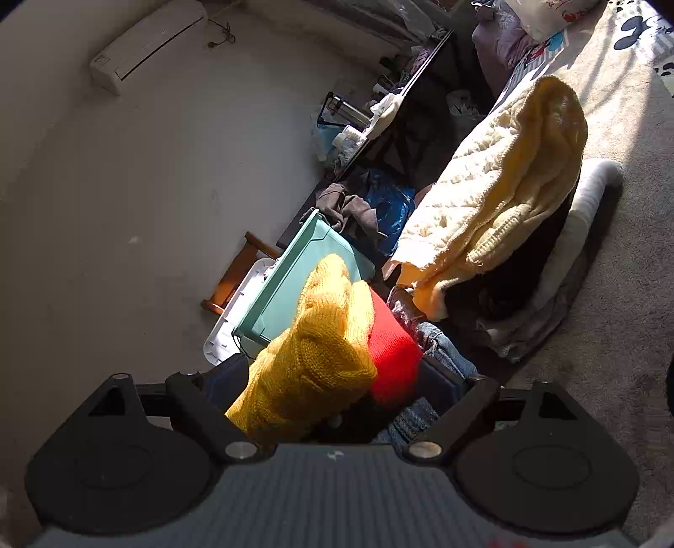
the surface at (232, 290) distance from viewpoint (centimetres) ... 136.4
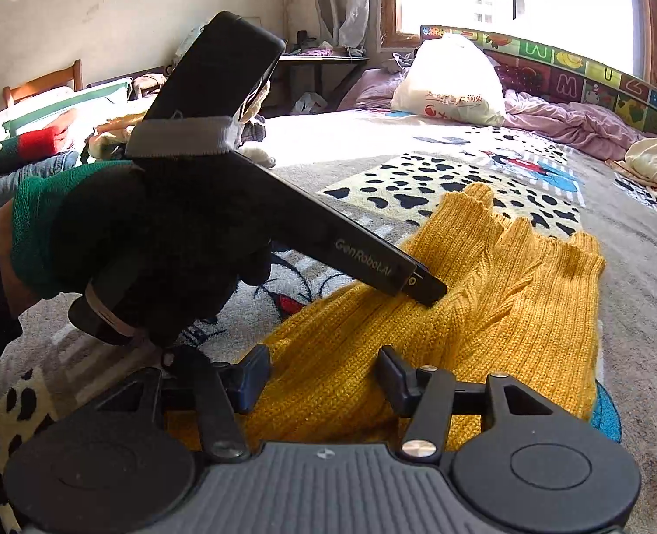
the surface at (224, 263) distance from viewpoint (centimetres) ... 13.5
